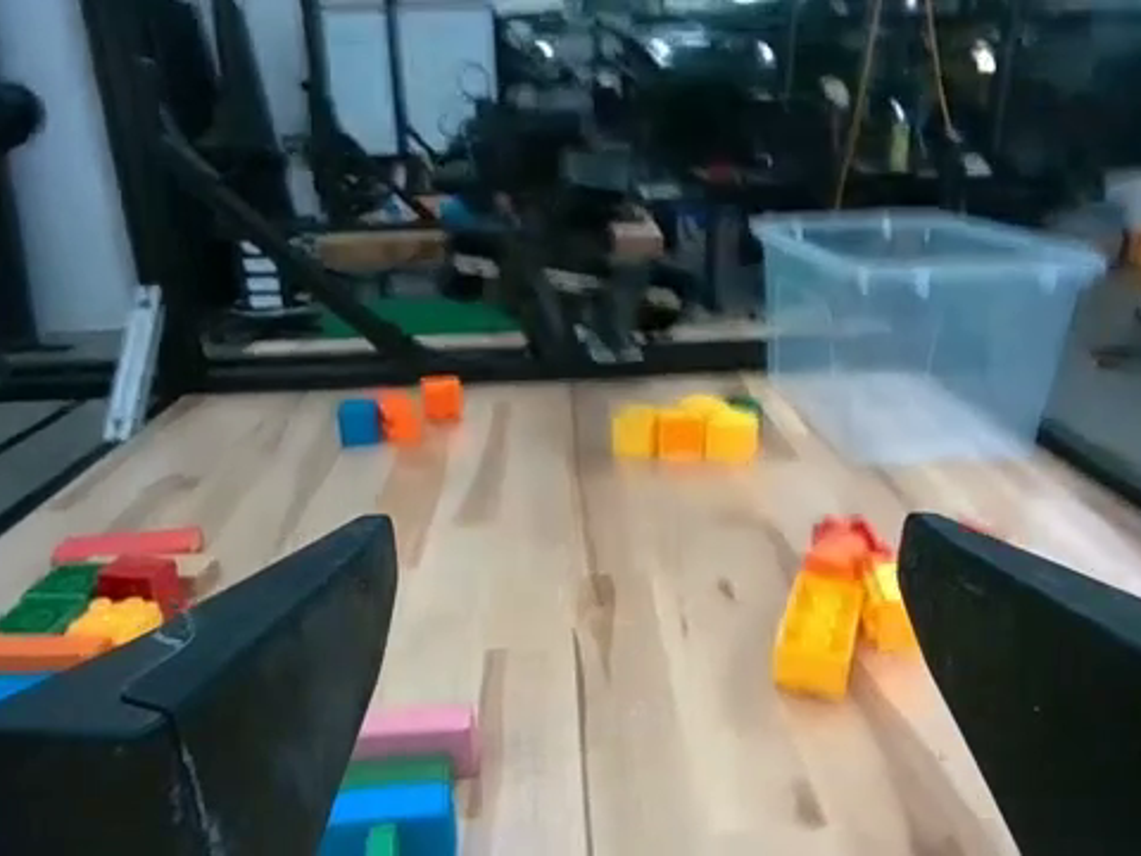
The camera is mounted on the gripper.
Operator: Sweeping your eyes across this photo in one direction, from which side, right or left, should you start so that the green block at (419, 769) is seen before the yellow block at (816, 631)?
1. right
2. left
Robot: 2.
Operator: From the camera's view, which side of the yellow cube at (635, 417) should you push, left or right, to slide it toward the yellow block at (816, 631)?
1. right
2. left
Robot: 2.
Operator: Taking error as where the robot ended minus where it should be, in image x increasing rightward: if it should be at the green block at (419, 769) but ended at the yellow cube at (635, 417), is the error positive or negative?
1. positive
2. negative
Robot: 1.
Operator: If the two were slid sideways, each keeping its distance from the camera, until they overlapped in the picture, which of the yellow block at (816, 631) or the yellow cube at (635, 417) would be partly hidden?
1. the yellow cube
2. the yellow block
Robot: 1.
